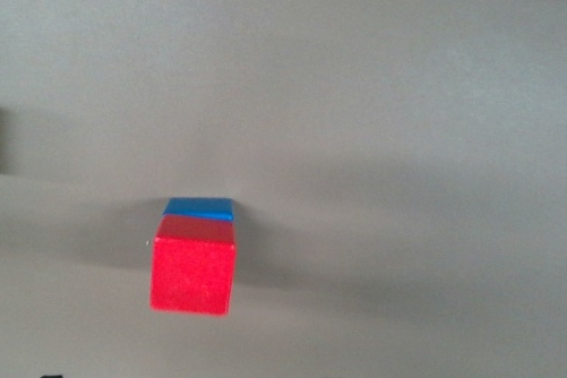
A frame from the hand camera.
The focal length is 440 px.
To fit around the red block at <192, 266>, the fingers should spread 5 centimeters.
